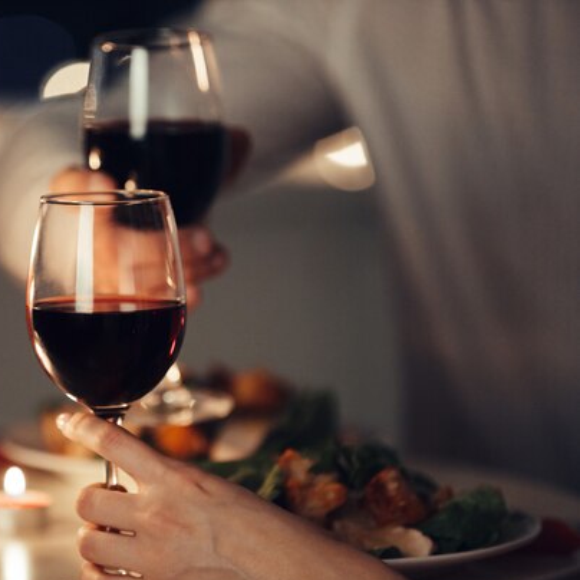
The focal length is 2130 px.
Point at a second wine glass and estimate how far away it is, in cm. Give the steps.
Location: (157, 117)
Endpoints: (131, 30), (188, 224)
Span in pixels = sqrt((188 - 131)^2 + (224 - 30)^2) = 202 px
True span: about 12.1 cm
Depth = focal length * true span / span in pixels = 2130 * 12.1 / 202 = 127.6 cm
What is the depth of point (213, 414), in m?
1.377
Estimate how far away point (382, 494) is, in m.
1.108
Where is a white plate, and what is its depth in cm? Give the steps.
Location: (475, 554)
Endpoints: (394, 569), (539, 530)
Span in pixels = sqrt((539 - 394)^2 + (569 - 530)^2) = 150 px
True span: about 7.7 cm
Depth = focal length * true span / span in pixels = 2130 * 7.7 / 150 = 109.3 cm
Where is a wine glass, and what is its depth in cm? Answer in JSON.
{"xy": [106, 300], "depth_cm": 104.2}
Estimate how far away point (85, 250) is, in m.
1.034
